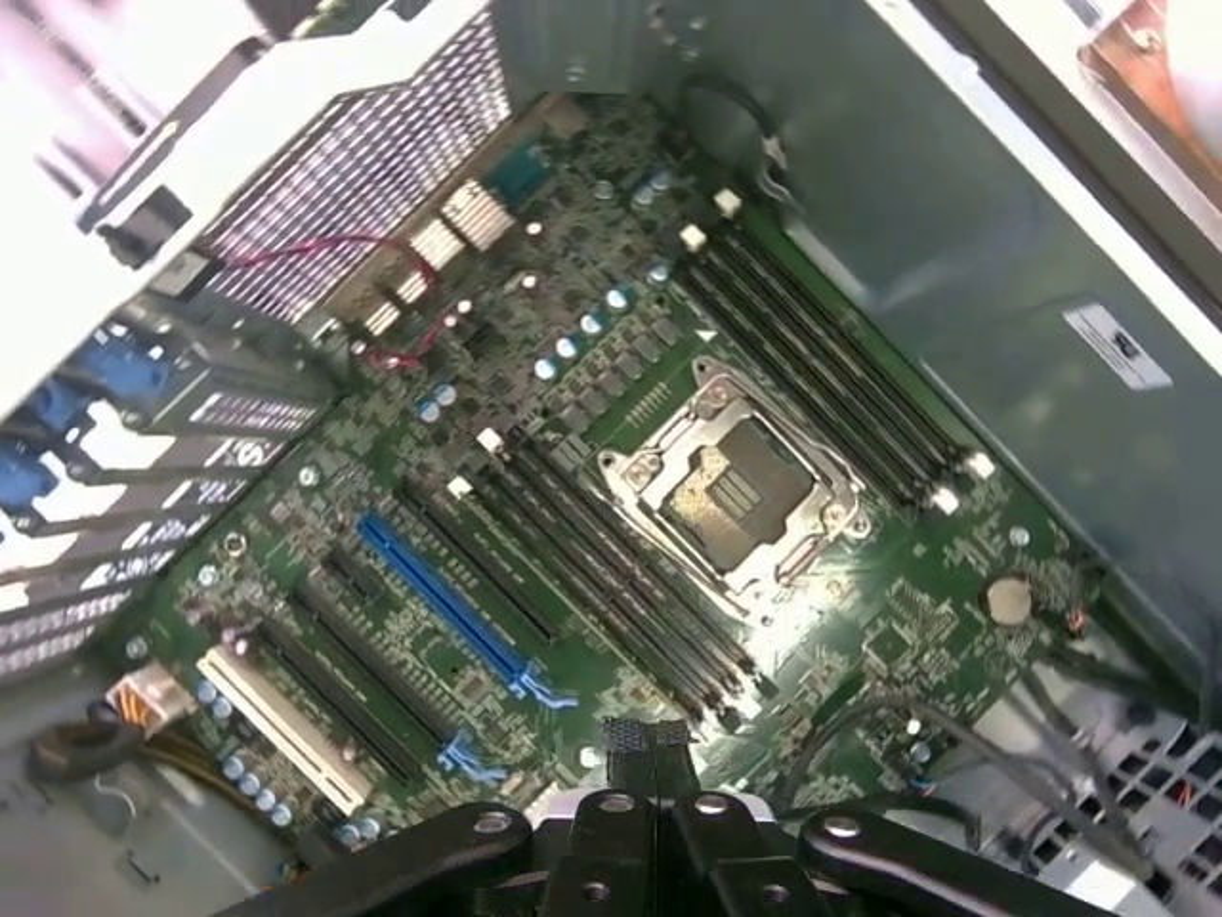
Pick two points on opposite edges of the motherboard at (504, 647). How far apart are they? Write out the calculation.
Actual span ≈ 31.8 cm
Opposite edges: (311, 830), (858, 314)
Span in pixels = √((858 − 311)² + (830 − 314)²) = 752 px
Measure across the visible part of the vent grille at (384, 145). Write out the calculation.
Actual span ≈ 11.2 cm
Opposite edges: (228, 295), (493, 41)
Span in pixels = √((493 − 228)² + (295 − 41)²) = 367 px
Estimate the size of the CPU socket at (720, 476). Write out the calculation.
Actual span ≈ 8.6 cm
Opposite edges: (661, 426), (815, 557)
Span in pixels = √((815 − 661)² + (557 − 426)²) = 202 px
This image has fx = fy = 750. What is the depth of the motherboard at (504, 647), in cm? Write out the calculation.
Distance from the camera = focal length × actual span ÷ span in pixels = 750 × 31.8 ÷ 752 = 31.7 cm
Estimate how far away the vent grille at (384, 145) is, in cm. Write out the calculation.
Distance from the camera = focal length × actual span ÷ span in pixels = 750 × 11.2 ÷ 367 = 22.9 cm
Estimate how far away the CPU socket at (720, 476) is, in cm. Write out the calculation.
Distance from the camera = focal length × actual span ÷ span in pixels = 750 × 8.6 ÷ 202 = 31.9 cm
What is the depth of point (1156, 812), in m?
0.30
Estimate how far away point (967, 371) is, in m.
0.29
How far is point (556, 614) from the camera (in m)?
0.32
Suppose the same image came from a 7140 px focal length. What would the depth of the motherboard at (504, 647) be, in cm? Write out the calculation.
Distance from the camera = focal length × actual span ÷ span in pixels = 7140 × 31.8 ÷ 752 = 301.9 cm
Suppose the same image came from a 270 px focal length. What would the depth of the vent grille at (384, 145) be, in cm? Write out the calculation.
Distance from the camera = focal length × actual span ÷ span in pixels = 270 × 11.2 ÷ 367 = 8.2 cm
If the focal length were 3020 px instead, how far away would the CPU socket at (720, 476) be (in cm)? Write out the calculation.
Distance from the camera = focal length × actual span ÷ span in pixels = 3020 × 8.6 ÷ 202 = 128.6 cm
